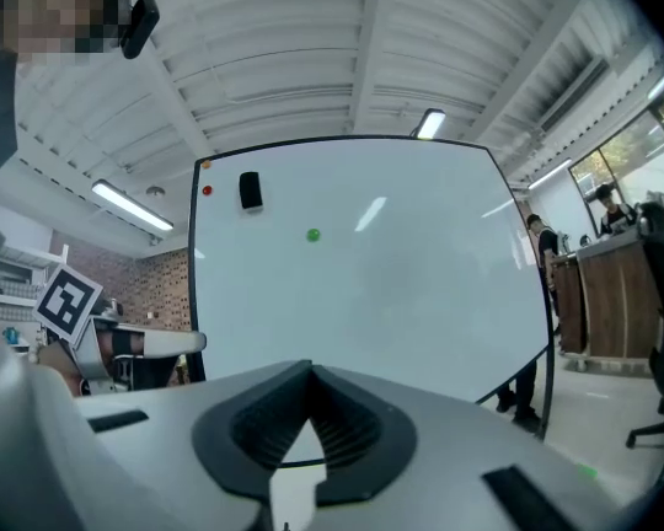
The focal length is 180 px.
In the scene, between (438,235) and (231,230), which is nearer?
(231,230)

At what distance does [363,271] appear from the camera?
44.8 centimetres

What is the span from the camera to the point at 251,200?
0.428m

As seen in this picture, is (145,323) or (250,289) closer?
(250,289)

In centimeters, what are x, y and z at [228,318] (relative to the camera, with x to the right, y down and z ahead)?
(-23.9, 12.6, 38.3)

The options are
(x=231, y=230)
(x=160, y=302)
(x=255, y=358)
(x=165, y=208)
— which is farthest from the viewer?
(x=160, y=302)

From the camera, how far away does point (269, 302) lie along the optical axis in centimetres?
40.4

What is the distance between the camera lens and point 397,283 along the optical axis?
452mm

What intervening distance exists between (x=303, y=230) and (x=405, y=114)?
222.6cm

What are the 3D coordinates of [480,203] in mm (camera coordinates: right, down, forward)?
(531, -217, 562)

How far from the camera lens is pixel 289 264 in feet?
1.409

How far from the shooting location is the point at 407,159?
559mm

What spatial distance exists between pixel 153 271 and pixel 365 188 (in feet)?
12.328

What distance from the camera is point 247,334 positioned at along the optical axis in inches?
14.99

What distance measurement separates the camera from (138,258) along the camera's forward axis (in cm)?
241.1

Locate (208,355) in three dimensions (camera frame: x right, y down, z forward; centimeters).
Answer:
(-28.6, 21.6, 35.6)

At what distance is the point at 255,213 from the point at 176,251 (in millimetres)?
3196

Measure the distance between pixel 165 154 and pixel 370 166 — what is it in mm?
2211

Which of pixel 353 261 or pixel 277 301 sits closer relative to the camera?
pixel 277 301

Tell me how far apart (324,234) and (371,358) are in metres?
0.318

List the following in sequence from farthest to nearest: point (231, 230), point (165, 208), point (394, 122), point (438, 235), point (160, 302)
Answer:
point (160, 302), point (165, 208), point (394, 122), point (438, 235), point (231, 230)

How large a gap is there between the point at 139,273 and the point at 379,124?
4450mm

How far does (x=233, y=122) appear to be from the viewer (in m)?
1.360
